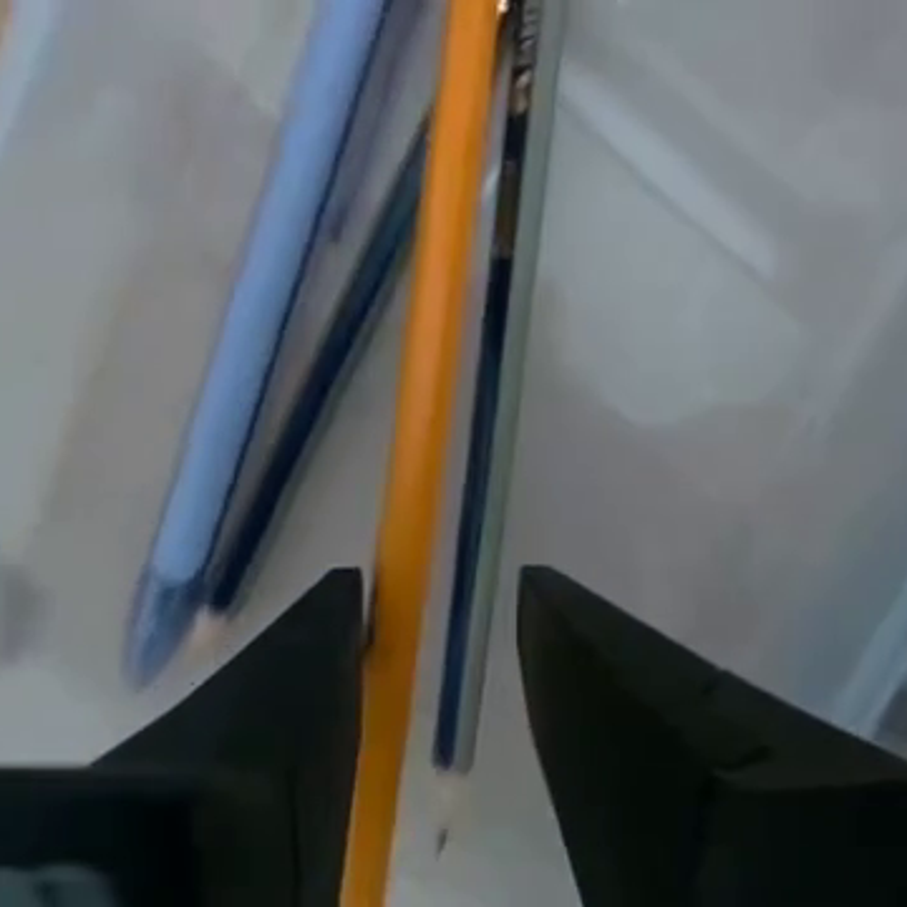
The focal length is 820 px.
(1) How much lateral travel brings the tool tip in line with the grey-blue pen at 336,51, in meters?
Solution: left by 0.014
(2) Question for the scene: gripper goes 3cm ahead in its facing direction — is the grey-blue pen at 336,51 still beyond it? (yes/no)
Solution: Yes
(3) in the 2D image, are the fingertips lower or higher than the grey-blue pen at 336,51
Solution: Lower
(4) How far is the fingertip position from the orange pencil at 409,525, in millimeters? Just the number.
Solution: 10
